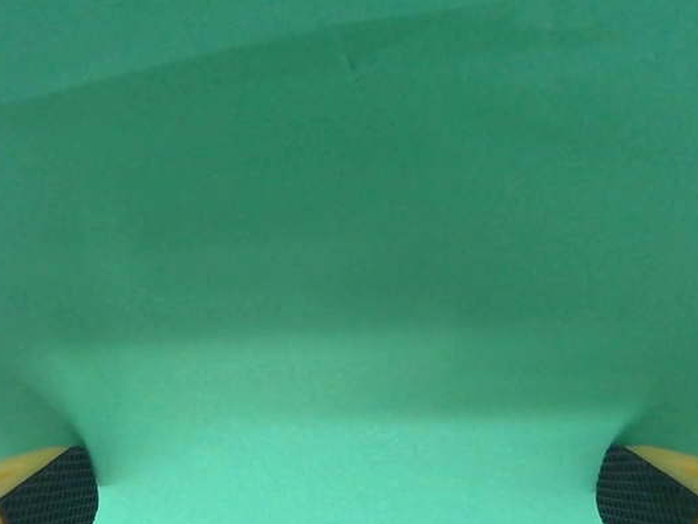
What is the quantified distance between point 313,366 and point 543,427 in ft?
0.135

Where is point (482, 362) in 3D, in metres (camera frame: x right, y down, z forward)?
(0.021, 0.016, 0.082)

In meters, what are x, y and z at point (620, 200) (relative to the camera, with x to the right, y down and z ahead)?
(0.036, -0.008, 0.069)

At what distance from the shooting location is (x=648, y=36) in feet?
0.196

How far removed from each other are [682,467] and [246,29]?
0.285 ft

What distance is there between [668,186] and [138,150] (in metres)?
0.068

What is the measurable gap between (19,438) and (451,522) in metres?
0.083

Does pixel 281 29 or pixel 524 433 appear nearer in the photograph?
pixel 281 29

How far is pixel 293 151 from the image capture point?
0.216 feet

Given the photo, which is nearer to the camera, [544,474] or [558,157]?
[558,157]

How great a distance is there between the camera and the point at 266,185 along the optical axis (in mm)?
68

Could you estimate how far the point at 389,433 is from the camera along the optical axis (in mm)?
90

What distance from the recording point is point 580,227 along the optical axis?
0.071m

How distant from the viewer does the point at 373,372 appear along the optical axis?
8.3 cm

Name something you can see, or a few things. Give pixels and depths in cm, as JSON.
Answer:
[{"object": "green paper", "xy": [345, 288], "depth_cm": 7.6}]

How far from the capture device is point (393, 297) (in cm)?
7.6

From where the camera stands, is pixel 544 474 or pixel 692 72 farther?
pixel 544 474

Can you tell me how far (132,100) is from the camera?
63 mm
